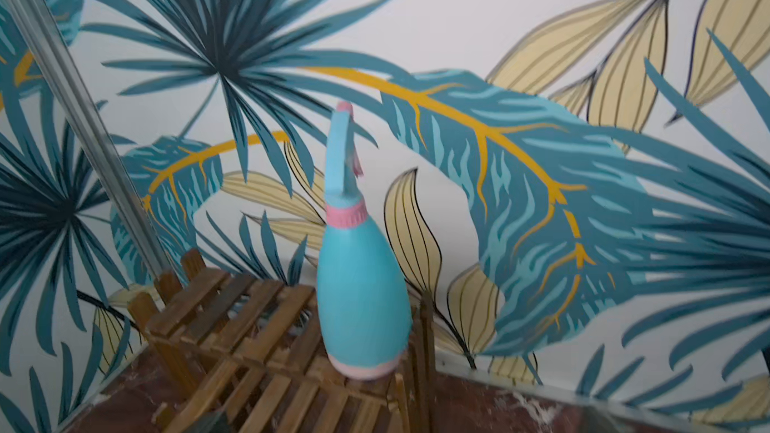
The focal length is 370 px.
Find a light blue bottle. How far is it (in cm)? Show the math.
Position in the image: (364, 307)
Edge pixels: (332, 117), (375, 378)
Apparent span = √((375 - 332)² + (378 - 117)²) = 265 px
Actual span ≈ 20.5 cm
Depth = focal length · actual span / apparent span = 370 · 20.5 / 265 = 28.6 cm
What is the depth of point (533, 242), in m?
0.512
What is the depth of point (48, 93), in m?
0.600
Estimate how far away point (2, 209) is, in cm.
56.2
